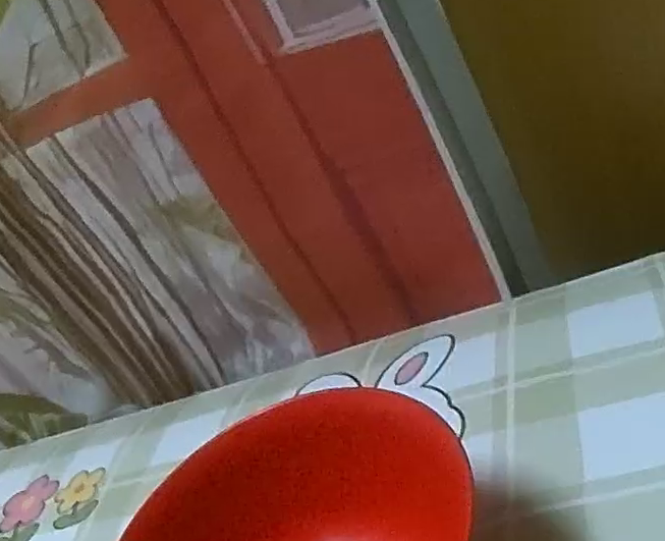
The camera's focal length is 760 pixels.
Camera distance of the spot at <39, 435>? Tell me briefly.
492 mm from the camera.
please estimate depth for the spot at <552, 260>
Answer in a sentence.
I'd say 354 mm.
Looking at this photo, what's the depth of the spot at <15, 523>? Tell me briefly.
Looks like 357 mm.
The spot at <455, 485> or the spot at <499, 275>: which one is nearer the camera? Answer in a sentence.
The spot at <455, 485> is the nearer one.
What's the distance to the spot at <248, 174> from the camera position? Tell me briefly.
Maybe 343 mm.
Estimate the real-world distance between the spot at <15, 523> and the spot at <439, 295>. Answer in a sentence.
They're about 246 mm apart.
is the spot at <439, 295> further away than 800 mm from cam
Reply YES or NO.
NO
